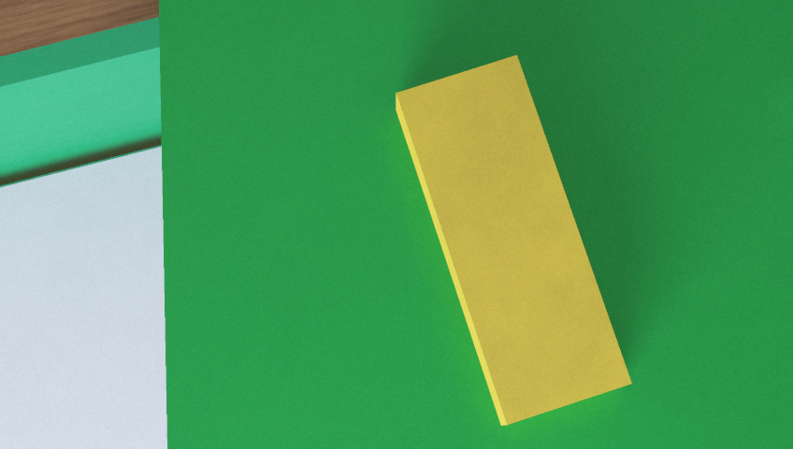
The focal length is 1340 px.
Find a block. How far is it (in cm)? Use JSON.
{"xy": [511, 240], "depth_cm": 55.0}
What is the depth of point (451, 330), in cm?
57.3
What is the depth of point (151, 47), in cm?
88.1
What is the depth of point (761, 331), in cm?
57.4
